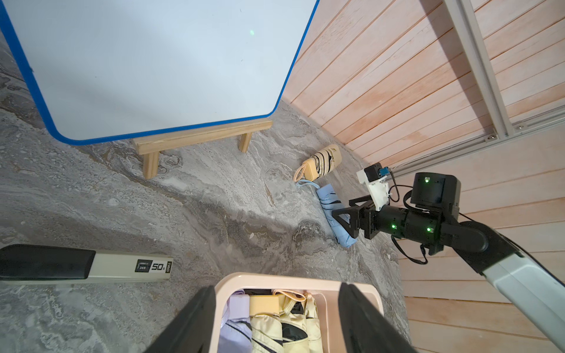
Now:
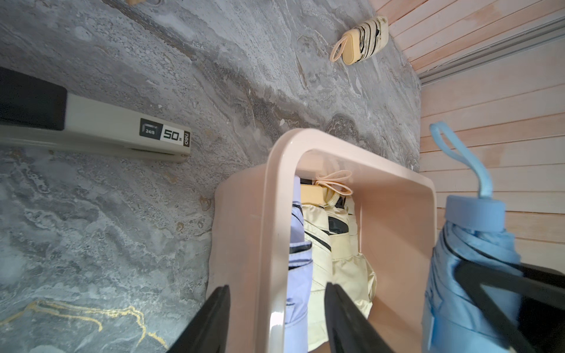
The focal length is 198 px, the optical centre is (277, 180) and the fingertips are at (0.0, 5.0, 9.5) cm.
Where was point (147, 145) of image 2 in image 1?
[139, 277]
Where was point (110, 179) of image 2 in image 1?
[107, 301]
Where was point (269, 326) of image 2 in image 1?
out of view
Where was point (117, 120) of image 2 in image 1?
[122, 264]
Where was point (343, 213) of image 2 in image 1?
[300, 318]
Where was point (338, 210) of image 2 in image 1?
[294, 316]
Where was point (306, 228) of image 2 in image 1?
[259, 339]
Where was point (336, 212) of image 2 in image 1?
[292, 318]
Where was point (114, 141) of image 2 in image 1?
[116, 278]
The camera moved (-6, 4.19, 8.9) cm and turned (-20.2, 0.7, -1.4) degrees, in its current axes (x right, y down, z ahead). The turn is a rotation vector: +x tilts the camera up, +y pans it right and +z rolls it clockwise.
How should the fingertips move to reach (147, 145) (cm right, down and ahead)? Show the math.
Match in image 1: (139, 277)
Lens distortion: small, but non-square pixels can throw off triangulation
Depth ≈ 15.3 cm
Right of the camera = (x - centre x) × depth / focal length = (147 - 277) × 15.3 / 198 = -10.0 cm
Down from the camera = (y - centre y) × depth / focal length = (145 - 180) × 15.3 / 198 = -2.7 cm
Offset = (right, down, depth) - fingertips = (-10.0, -2.7, 15.3) - (0.0, 5.0, 9.5) = (-10.0, -7.7, 5.8) cm
Between the fingers? no
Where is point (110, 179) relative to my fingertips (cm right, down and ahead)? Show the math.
Match in image 1: (107, 301)
Lens distortion: small, but non-square pixels can throw off triangulation
Depth ≈ 16.9 cm
Right of the camera = (x - centre x) × depth / focal length = (110 - 277) × 16.9 / 198 = -14.3 cm
Down from the camera = (y - centre y) × depth / focal length = (179 - 180) × 16.9 / 198 = -0.1 cm
Offset = (right, down, depth) - fingertips = (-14.3, -0.1, 16.9) - (0.0, 5.0, 9.5) = (-14.3, -5.1, 7.4) cm
Between the fingers? no
